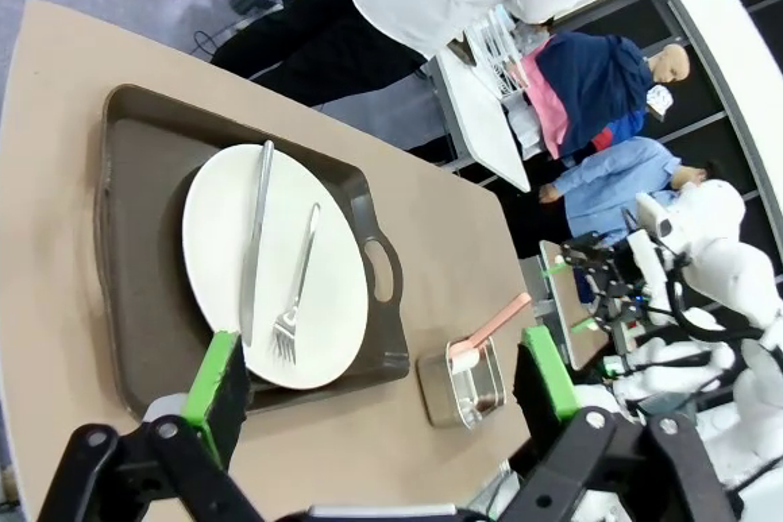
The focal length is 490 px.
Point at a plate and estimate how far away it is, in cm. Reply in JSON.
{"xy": [218, 243], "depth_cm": 42.9}
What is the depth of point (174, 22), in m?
1.670
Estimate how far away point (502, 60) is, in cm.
184.0
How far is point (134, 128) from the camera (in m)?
0.405
